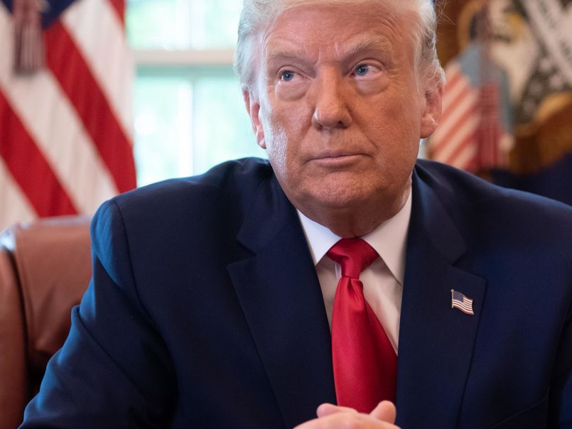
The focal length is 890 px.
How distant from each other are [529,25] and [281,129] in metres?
1.95

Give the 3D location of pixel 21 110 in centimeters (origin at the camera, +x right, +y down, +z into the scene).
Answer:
(-97, -38, 331)

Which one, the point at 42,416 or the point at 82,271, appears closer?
the point at 42,416

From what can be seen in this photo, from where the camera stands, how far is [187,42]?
11.9 ft

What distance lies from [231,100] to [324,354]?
225cm

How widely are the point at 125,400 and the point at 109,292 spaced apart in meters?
0.20

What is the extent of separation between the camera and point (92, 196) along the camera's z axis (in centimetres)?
338

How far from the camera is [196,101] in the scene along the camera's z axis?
12.0ft

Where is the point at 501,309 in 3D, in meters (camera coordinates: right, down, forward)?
(0.40, 0.18, 1.63)

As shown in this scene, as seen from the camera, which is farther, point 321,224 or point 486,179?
point 486,179

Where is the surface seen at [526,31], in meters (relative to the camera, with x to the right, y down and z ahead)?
(0.89, -0.68, 3.27)

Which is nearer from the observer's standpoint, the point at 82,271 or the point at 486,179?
the point at 82,271

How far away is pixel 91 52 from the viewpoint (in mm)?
3343

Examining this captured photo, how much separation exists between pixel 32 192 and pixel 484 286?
83.0 inches

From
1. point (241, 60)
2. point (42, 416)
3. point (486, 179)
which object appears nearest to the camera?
point (42, 416)

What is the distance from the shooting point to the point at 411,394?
154 centimetres

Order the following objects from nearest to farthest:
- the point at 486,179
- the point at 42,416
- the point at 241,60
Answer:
1. the point at 42,416
2. the point at 241,60
3. the point at 486,179

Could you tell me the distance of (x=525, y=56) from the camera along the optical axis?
3.27 m

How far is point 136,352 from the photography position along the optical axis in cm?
157

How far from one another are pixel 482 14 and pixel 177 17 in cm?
123

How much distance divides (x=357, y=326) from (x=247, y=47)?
579 mm

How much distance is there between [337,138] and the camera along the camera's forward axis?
1565 mm

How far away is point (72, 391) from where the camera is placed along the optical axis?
1.52 meters
